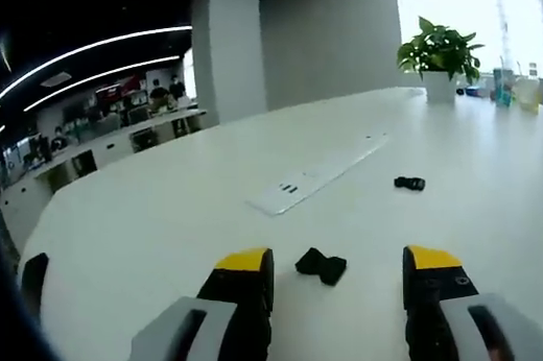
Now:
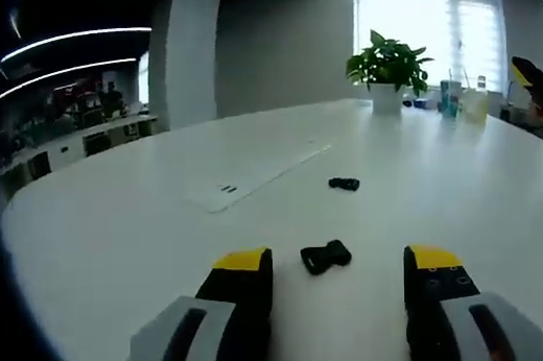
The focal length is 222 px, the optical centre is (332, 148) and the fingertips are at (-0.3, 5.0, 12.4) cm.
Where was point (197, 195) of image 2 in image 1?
[256, 196]
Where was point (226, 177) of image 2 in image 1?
[284, 176]
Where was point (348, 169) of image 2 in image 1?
[410, 167]
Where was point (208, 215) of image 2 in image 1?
[268, 218]
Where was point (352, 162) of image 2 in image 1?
[413, 158]
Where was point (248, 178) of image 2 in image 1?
[308, 177]
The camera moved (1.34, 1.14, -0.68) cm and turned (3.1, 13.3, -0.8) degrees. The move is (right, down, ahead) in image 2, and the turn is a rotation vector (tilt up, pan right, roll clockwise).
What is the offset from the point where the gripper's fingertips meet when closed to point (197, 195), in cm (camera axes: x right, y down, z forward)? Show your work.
In image 1: (256, 196)
Lens distortion: too large to triangulate
Estimated depth ~ 20.6 cm
Right of the camera ~ -14.7 cm
Down from the camera ~ 5.1 cm
Offset = (right, down, depth) - fingertips = (-14.7, 5.1, 20.6) - (-0.3, 5.0, 12.4) = (-14.4, 0.1, 8.2) cm
If I closed now, would that point be between the fingertips? no
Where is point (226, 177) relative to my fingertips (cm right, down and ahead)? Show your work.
In image 1: (284, 176)
Lens distortion: too large to triangulate
Estimated depth ~ 25.6 cm
Right of the camera ~ -13.5 cm
Down from the camera ~ 3.7 cm
Offset = (right, down, depth) - fingertips = (-13.5, 3.7, 25.6) - (-0.3, 5.0, 12.4) = (-13.2, -1.3, 13.2) cm
If I closed now, would that point be between the fingertips? no
